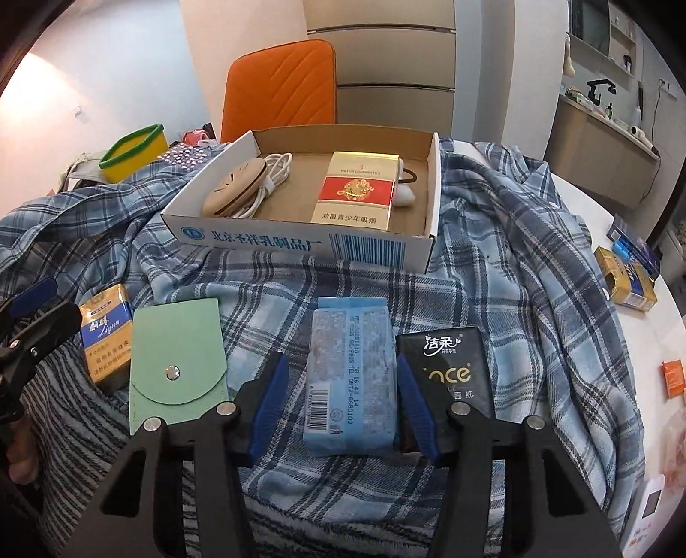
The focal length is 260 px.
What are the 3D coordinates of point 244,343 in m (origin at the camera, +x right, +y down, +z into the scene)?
(-0.063, 0.035, 0.159)

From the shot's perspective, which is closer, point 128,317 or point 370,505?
point 370,505

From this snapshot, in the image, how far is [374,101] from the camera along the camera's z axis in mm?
794

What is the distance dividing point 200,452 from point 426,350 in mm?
108

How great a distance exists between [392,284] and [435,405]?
0.332ft

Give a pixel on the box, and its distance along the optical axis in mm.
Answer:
(300,245), 178 mm

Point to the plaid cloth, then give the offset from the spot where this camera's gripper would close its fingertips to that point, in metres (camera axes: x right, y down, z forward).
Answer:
(515,266), offset (0.134, -0.054, 0.045)

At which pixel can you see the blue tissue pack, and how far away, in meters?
[350,378], 0.116 meters

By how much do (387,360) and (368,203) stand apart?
11.0 cm

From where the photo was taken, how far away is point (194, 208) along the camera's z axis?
239 mm

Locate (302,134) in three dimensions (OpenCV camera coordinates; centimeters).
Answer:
(-5.1, -19.4, 28.8)

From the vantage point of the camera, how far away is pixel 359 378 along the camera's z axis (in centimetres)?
11.6

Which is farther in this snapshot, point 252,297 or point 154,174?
point 154,174

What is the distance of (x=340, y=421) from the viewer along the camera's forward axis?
0.104 m

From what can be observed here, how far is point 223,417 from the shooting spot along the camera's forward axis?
6.8 cm

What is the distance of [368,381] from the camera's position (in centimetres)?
11.5

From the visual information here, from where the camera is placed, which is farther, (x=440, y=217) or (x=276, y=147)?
(x=276, y=147)

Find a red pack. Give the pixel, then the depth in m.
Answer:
[356,193], 0.183 m

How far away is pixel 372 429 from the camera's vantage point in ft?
0.333

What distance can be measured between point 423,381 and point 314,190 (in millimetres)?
220

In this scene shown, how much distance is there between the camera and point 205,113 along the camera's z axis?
7.896ft

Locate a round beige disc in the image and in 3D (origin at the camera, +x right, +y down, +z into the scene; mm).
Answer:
[234, 191], at (-96, -86, 208)
